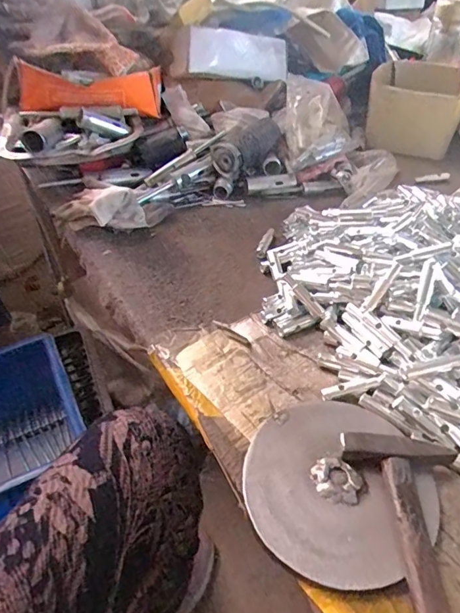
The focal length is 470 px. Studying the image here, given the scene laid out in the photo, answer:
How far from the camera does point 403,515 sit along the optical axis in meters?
0.28

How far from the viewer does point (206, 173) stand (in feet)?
2.08

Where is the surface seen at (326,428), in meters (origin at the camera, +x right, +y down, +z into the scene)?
(0.071, 0.089, 0.343)

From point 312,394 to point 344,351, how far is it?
48mm

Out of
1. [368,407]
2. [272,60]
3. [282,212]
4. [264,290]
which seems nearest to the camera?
[368,407]

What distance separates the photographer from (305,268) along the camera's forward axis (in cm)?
46.8

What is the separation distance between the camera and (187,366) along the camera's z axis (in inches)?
15.72

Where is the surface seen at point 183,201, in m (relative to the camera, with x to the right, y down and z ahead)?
(-0.062, -0.141, 0.625)

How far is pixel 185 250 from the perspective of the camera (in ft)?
1.75

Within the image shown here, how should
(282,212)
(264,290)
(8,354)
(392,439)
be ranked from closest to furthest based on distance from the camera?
(392,439) → (264,290) → (282,212) → (8,354)

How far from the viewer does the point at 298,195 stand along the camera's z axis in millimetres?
641

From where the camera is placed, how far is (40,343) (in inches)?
28.04

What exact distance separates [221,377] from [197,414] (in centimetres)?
3.8

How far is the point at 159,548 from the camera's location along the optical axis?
0.45 metres

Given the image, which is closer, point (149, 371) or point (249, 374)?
point (249, 374)

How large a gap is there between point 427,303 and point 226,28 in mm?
559

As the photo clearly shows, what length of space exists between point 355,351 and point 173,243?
0.25m

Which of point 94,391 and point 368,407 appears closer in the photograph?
point 368,407

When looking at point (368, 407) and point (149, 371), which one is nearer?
point (368, 407)

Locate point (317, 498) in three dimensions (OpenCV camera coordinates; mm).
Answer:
(57, 125, 307)

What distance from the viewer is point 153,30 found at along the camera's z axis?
0.73 m

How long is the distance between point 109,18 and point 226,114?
0.26 meters

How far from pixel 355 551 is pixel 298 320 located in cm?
20.6
